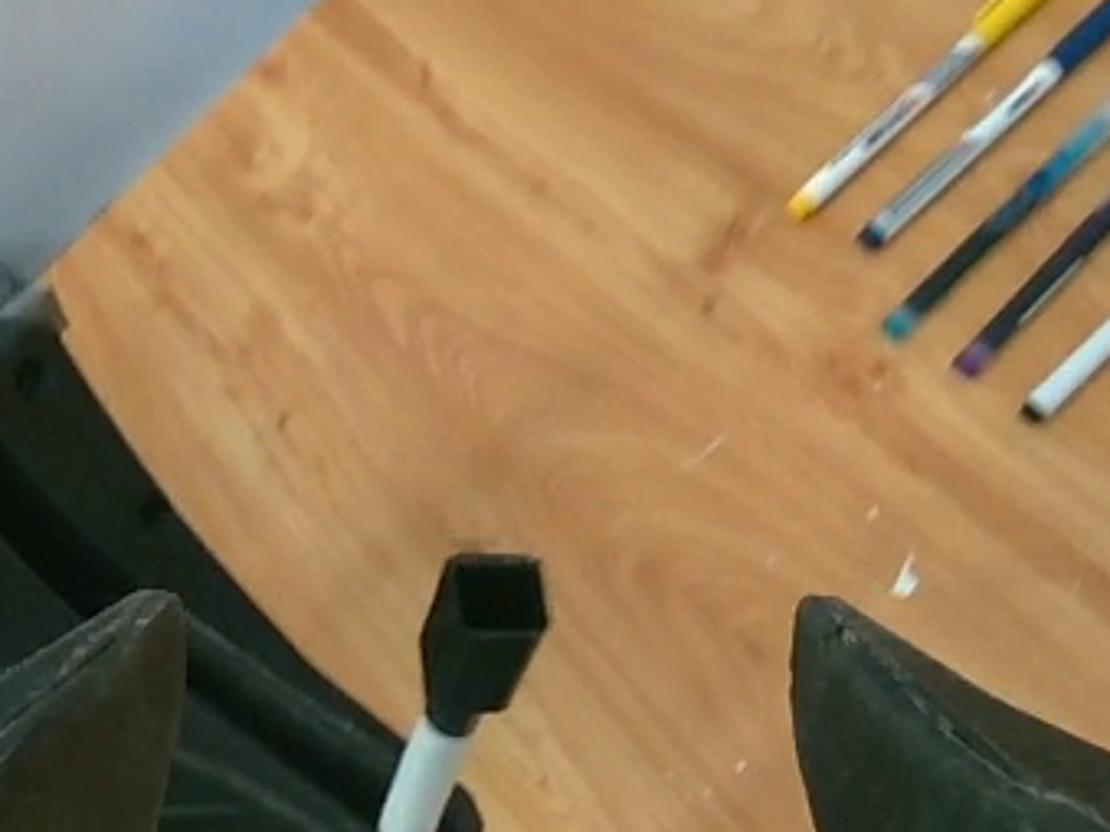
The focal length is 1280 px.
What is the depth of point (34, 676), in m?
0.12
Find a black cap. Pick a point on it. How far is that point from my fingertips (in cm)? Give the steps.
Where the fingertips would meet: at (439, 621), depth ≈ 14.9 cm
Black cap: at (486, 624), depth ≈ 16.3 cm
Forward = object depth - fingertip depth = 16.3 - 14.9 = 1.4 cm
Right of the fingertips ≈ 0.5 cm
Down from the fingertips ≈ 0.2 cm
Total distance = √(forward² + right² + down²) = √(1.4² + 0.5² + 0.2²) = 1.5 cm
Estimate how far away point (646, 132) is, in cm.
58.1
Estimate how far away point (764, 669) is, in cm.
45.5
